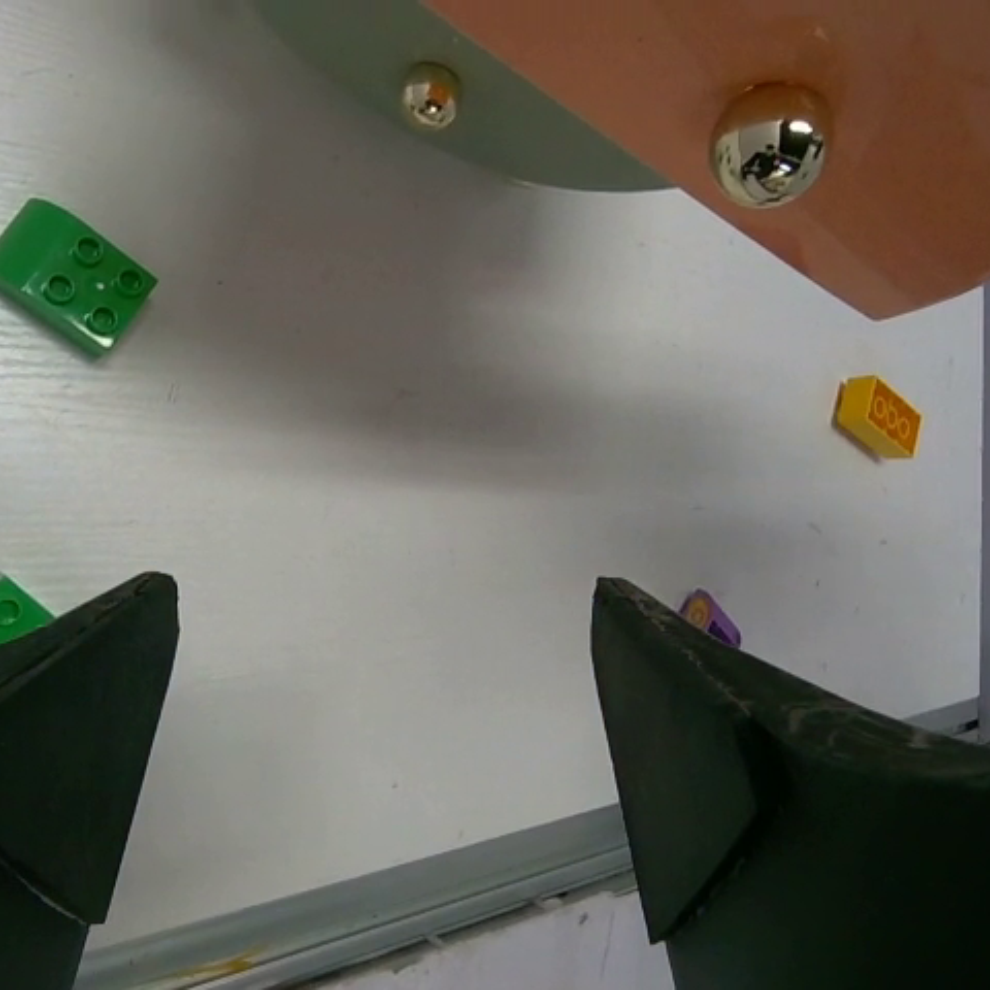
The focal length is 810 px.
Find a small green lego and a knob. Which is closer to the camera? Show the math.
Small green lego: at (46, 262), depth ≈ 26.0 cm
Knob: at (770, 139), depth ≈ 15.3 cm
Depths: 15.3 < 26.0
Closer to the camera: knob
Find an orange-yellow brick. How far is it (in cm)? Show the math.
Location: (875, 413)
Opposite edges: (860, 443), (896, 395)
Span in the image = √((896 - 860)² + (443 - 395)²) = 60 px
Real span ≈ 3.8 cm
Distance = focal length × real span / span in the image = 810 × 3.8 / 60 = 51.3 cm
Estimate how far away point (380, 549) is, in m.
0.349
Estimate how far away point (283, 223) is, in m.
0.323
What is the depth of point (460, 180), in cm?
36.8
